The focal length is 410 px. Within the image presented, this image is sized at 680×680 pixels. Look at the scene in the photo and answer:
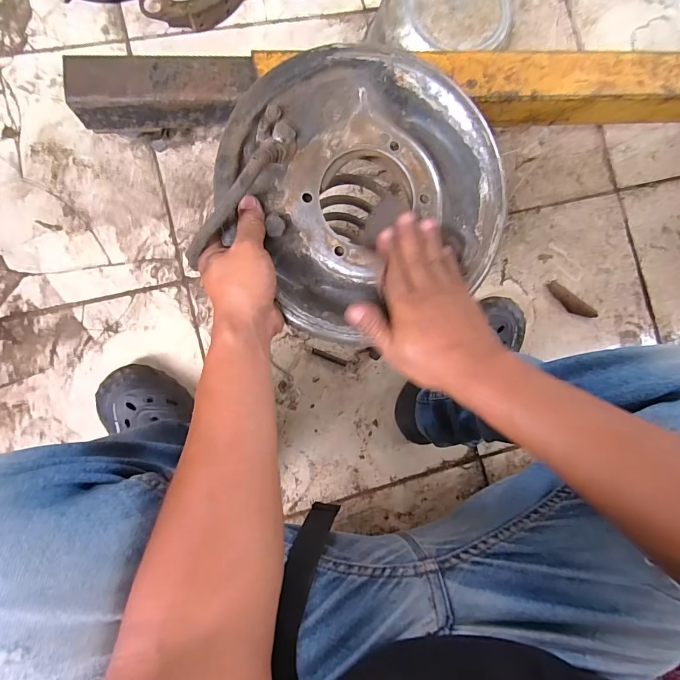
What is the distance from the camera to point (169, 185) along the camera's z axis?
0.662 m

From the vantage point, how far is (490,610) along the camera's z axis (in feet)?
1.055

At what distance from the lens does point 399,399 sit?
2.187 feet

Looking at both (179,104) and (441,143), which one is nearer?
(441,143)

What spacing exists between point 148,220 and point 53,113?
0.702 feet

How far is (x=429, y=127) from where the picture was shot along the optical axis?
411 millimetres

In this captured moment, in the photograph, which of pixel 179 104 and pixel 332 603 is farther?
pixel 179 104

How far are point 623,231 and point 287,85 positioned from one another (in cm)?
71.1

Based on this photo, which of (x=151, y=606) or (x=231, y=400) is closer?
(x=151, y=606)

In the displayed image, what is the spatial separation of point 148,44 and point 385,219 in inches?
22.10

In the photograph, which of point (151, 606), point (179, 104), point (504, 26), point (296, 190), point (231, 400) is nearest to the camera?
point (151, 606)

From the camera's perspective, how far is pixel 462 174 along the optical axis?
412 mm

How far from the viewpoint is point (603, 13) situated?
777mm

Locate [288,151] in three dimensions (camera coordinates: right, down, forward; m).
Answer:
(-0.047, -0.171, 0.375)

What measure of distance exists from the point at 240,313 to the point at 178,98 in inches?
14.06

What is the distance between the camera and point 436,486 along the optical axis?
697 millimetres

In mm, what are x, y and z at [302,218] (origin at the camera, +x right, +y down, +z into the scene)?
(-35, -113, 382)

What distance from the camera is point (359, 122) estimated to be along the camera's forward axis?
1.262 ft

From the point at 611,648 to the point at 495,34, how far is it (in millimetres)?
744

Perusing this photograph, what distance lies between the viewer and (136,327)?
64.8 cm

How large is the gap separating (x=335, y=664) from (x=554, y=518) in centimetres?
20.3

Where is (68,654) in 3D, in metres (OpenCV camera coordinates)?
(-0.139, 0.162, 0.212)

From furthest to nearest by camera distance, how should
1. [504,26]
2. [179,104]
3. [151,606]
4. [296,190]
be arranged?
[504,26] → [179,104] → [296,190] → [151,606]
